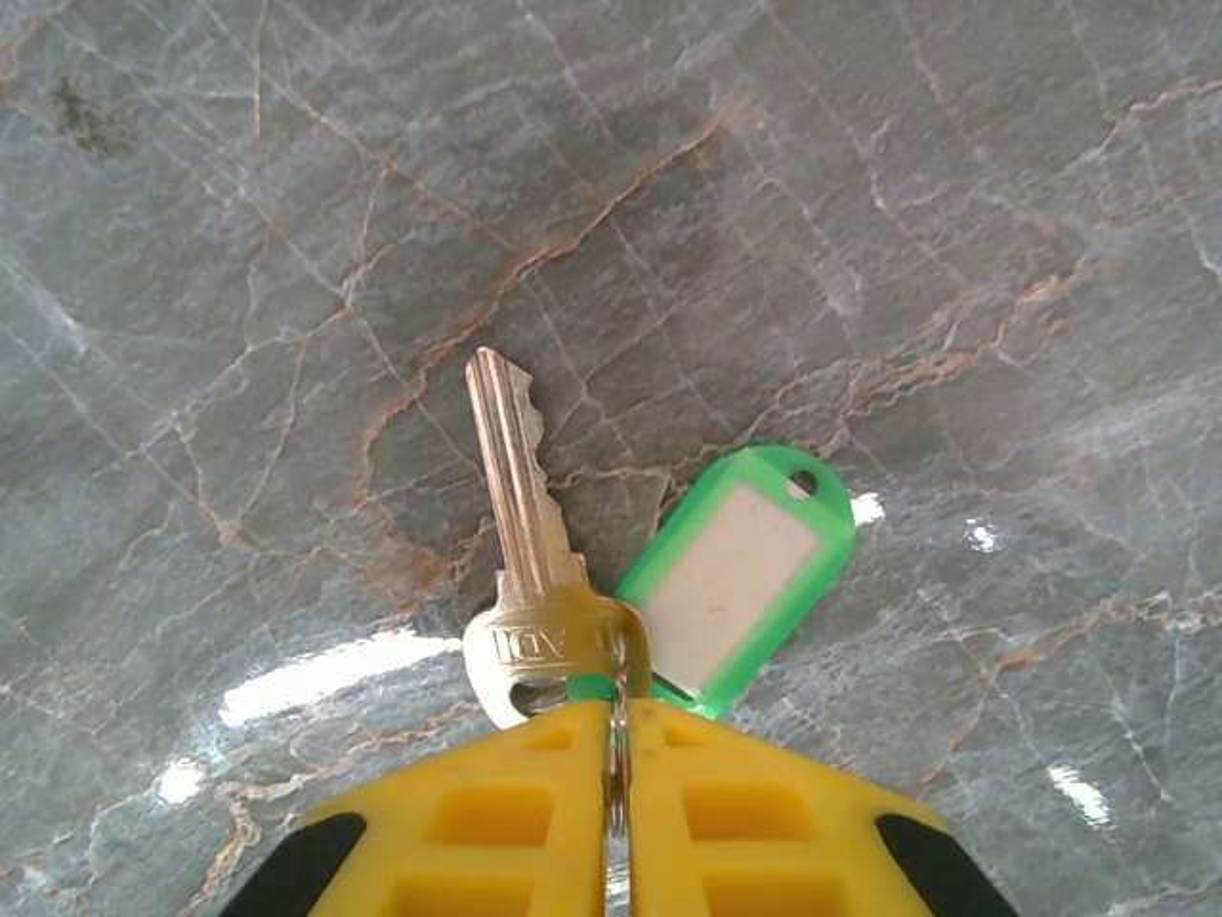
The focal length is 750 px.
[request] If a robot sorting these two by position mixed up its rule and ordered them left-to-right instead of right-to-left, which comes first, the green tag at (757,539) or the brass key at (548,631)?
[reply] The brass key
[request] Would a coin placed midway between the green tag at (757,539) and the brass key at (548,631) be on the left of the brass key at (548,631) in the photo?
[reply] No
